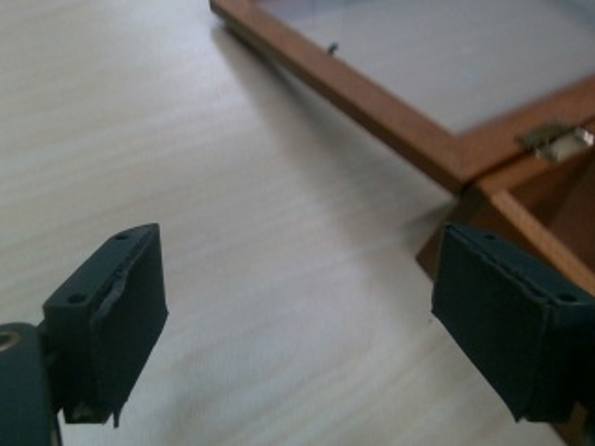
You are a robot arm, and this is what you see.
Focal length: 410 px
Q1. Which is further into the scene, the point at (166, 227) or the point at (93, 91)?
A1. the point at (93, 91)

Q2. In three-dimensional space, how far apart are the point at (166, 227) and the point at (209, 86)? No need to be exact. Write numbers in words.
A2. four inches

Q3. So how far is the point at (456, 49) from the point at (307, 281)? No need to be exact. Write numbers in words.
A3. eight inches

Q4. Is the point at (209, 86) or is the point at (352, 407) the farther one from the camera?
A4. the point at (209, 86)

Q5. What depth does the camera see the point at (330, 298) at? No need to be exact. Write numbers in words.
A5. six inches

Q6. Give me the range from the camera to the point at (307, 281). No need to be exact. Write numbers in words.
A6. six inches

